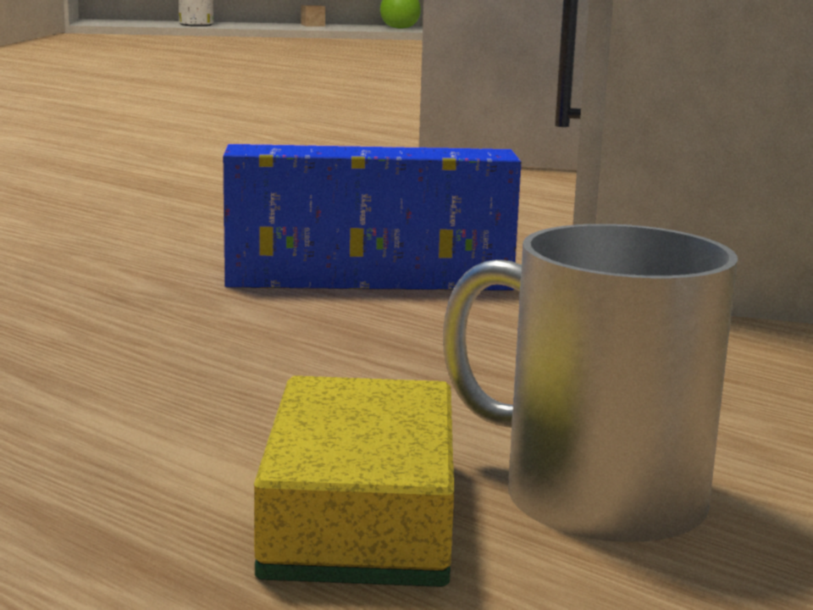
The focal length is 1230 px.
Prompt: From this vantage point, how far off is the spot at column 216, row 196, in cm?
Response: 101.2 cm

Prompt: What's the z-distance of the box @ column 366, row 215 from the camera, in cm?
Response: 75.8 cm

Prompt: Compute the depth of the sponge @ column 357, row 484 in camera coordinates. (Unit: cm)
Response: 41.9 cm

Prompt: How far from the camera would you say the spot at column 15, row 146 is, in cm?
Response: 119.7 cm

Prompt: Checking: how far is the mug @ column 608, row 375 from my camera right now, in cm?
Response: 44.6 cm

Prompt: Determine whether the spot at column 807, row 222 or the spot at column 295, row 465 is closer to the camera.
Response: the spot at column 295, row 465

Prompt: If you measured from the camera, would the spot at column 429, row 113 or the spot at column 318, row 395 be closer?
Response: the spot at column 318, row 395

